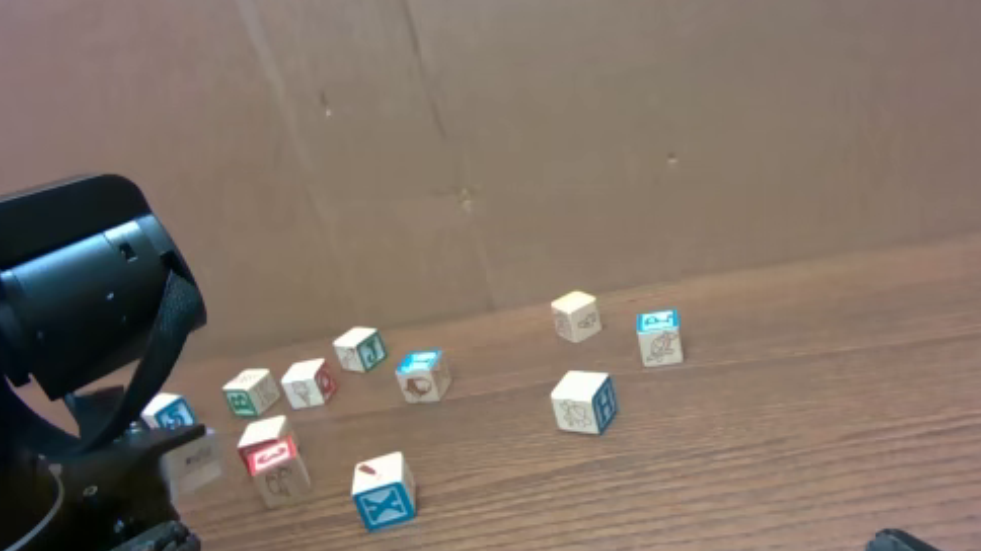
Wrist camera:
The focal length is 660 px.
narrower than 5.6 cm, the blue-mark cube at (x=382, y=475)? Answer in JSON.
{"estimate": true}

Depth reading at the blue-mark cube at (x=382, y=475) (centimetres)? Answer in JSON.
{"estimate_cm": 39.7}

